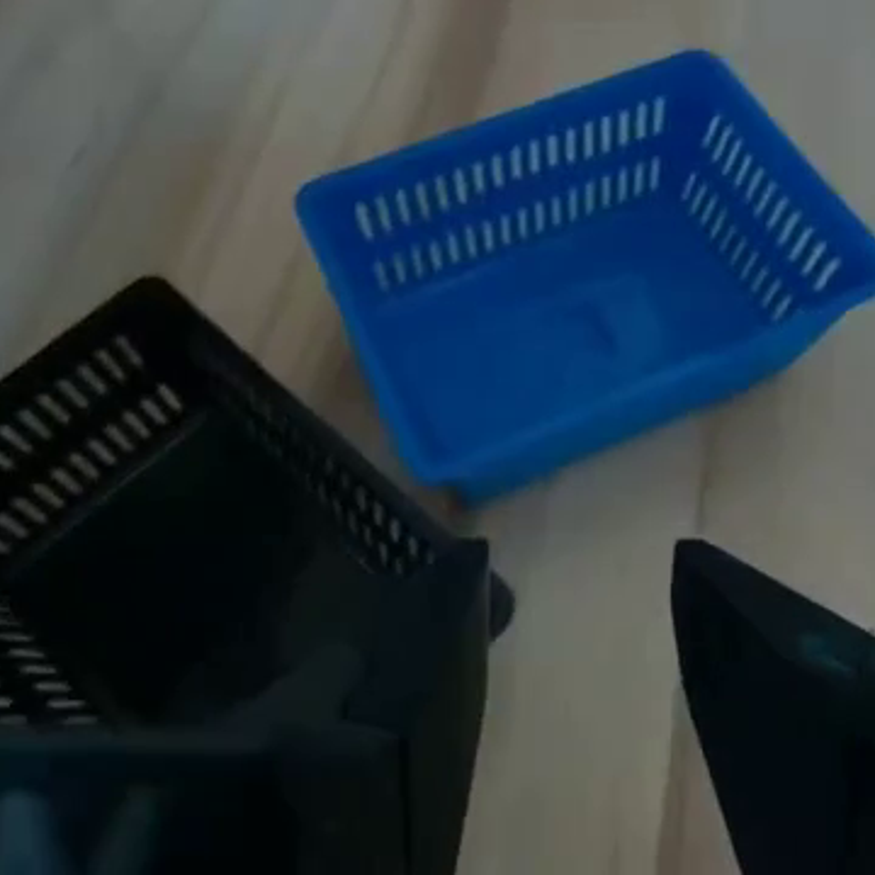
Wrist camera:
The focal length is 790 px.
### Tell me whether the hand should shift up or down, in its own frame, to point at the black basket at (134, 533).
Shift down.

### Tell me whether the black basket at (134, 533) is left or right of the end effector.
Looks like left.

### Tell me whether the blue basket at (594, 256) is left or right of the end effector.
Looks like right.

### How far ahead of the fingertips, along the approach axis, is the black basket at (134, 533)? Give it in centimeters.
Still 13.5 centimeters.

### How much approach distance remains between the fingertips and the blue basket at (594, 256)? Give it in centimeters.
21.5 centimeters or so.

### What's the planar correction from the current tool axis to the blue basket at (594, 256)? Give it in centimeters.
Shift 1.8 centimeters right and 2.0 centimeters up.

